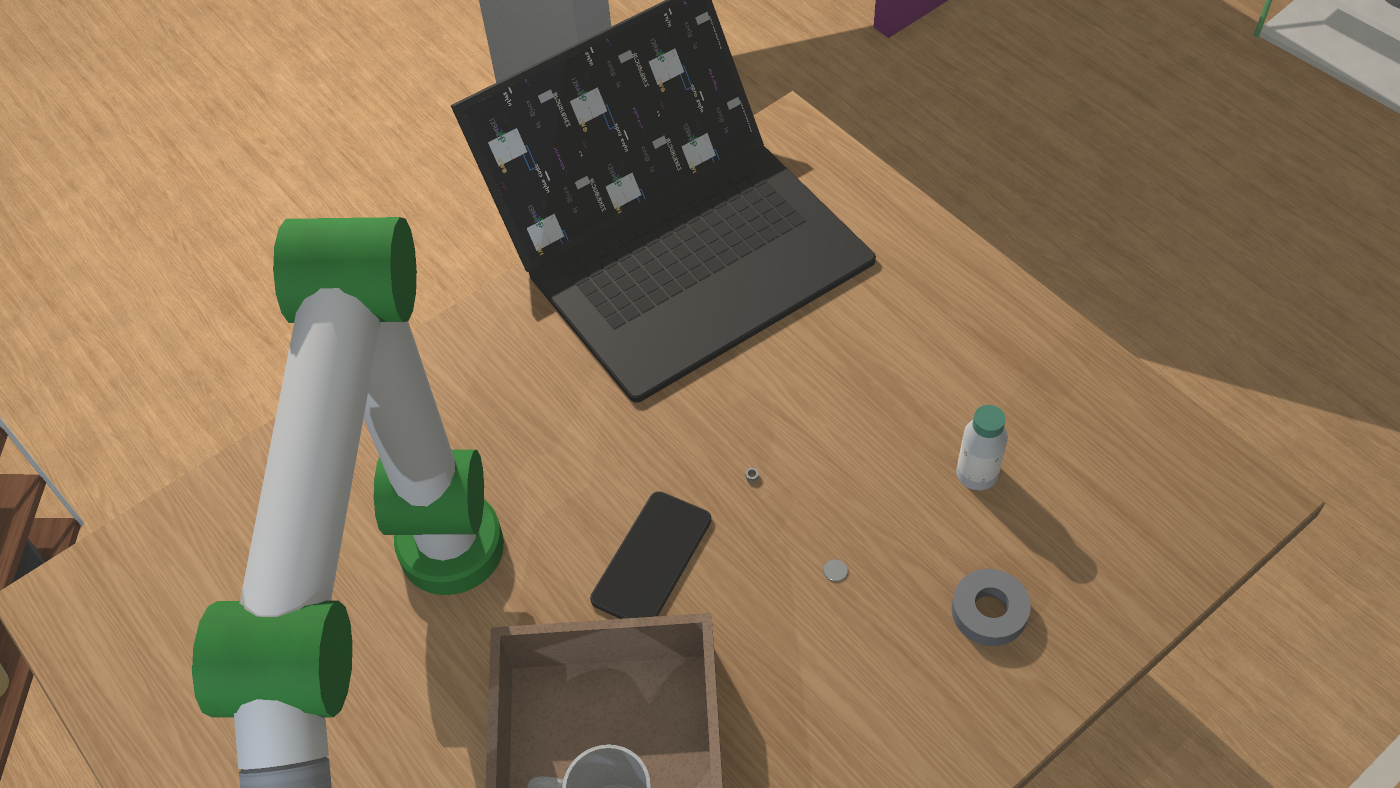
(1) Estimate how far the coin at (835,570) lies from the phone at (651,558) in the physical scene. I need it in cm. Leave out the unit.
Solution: 18
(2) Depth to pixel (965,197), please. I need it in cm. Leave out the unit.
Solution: 268
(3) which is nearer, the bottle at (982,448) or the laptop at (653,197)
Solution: bottle
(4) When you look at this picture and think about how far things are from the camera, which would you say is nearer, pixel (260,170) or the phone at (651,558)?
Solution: phone at (651,558)
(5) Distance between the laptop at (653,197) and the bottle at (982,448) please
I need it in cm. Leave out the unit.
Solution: 51
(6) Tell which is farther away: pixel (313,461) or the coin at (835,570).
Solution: coin at (835,570)
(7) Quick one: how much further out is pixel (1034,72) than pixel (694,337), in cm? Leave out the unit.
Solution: 132
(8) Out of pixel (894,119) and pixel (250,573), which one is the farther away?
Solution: pixel (894,119)
